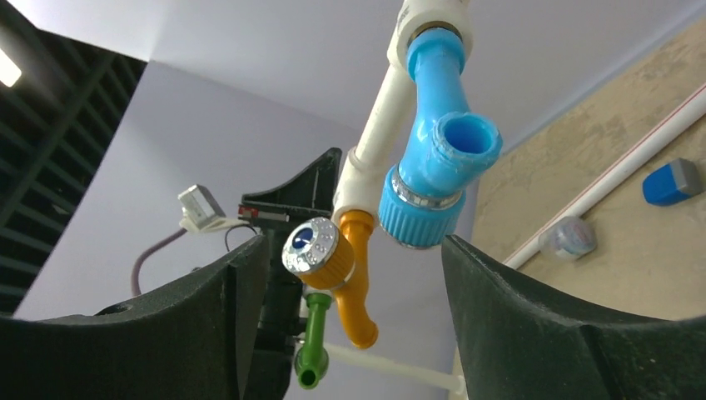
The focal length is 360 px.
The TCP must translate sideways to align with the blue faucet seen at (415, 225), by 1.0 inches to the right.
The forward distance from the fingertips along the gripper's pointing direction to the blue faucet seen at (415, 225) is 0.4 inches.
